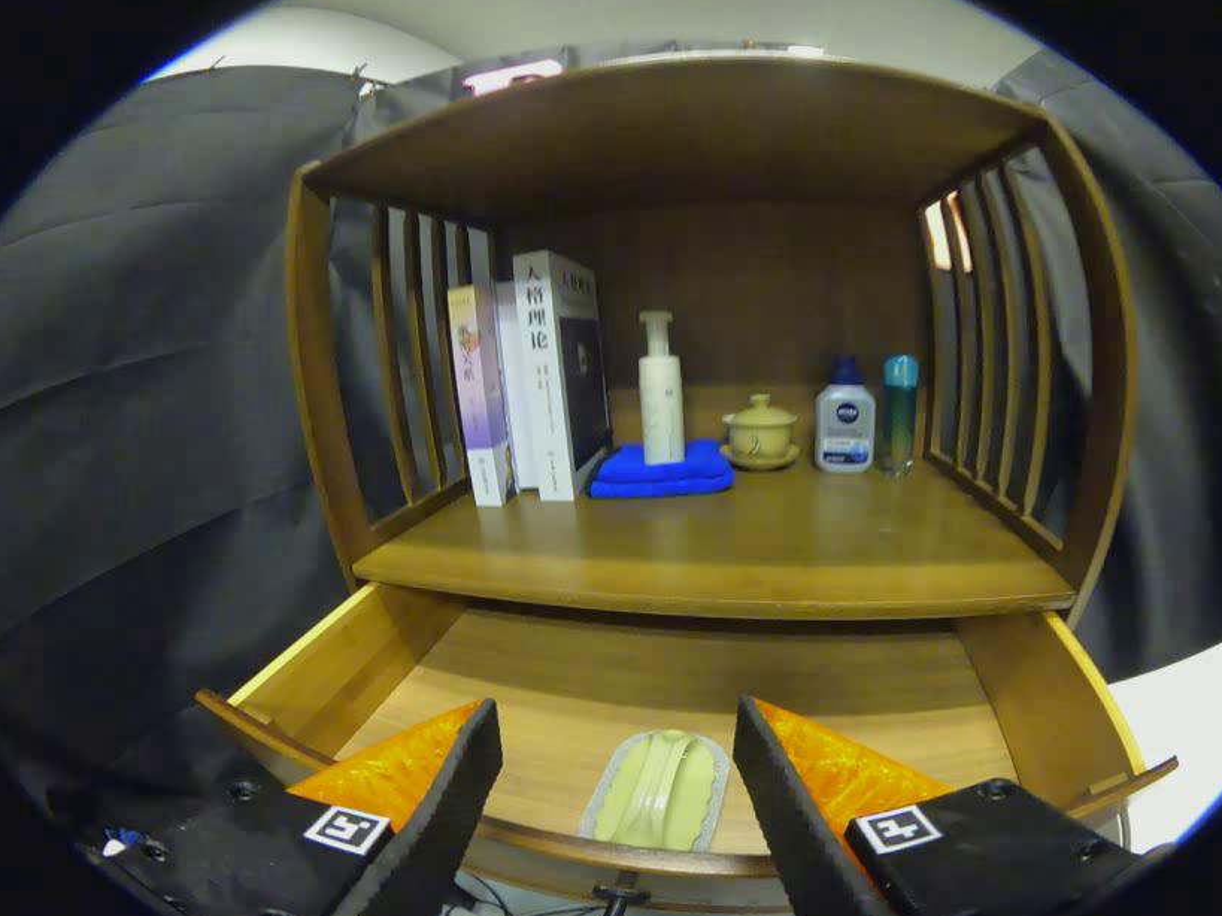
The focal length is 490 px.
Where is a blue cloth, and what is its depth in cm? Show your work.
Location: (625, 476)
Endpoints: (597, 474), (730, 465)
Apparent span = √((730 - 597)² + (474 - 465)²) = 133 px
True span ≈ 12.3 cm
Depth = focal length × true span / apparent span = 490 × 12.3 / 133 = 45.3 cm
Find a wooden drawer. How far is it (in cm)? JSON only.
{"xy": [970, 695], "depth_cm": 28.9}
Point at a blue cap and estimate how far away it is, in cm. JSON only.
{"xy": [897, 372], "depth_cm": 41.4}
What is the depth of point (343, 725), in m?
0.29
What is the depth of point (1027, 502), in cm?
28.7
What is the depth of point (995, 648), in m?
0.28
